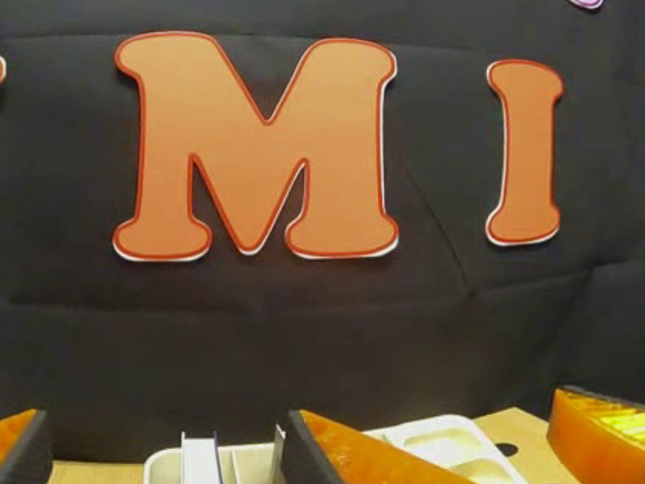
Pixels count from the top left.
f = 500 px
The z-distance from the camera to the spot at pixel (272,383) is 27.1 inches.
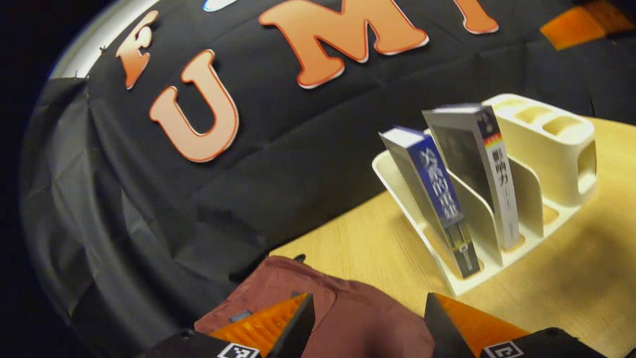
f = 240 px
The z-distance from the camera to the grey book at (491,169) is 8.7 inches.
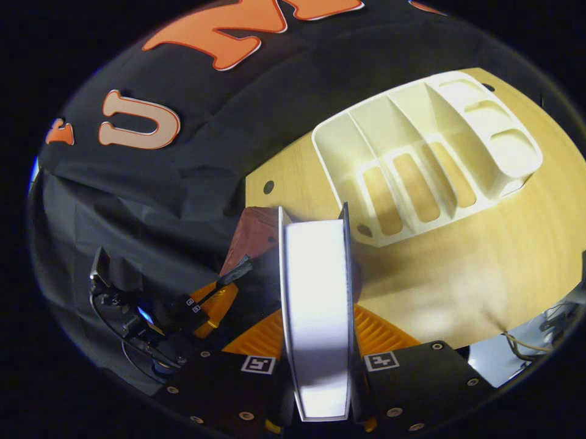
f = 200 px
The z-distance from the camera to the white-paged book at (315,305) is 3.8 inches.
